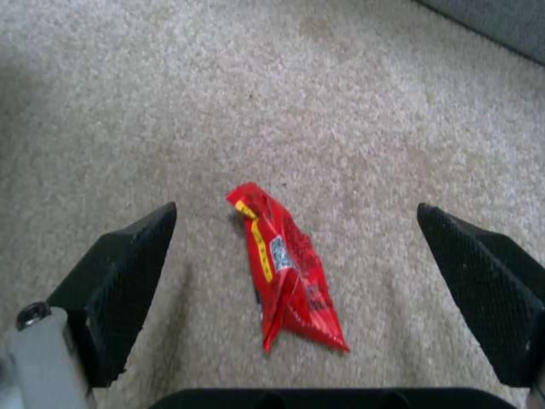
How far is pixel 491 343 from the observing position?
8.2 cm

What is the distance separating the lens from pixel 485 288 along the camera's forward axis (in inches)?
3.32

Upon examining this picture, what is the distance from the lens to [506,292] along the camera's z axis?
7.7cm

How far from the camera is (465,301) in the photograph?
0.093 meters

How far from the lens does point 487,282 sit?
0.083m

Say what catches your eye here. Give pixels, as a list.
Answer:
- red wrapper [283,266]

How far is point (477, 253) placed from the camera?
87mm
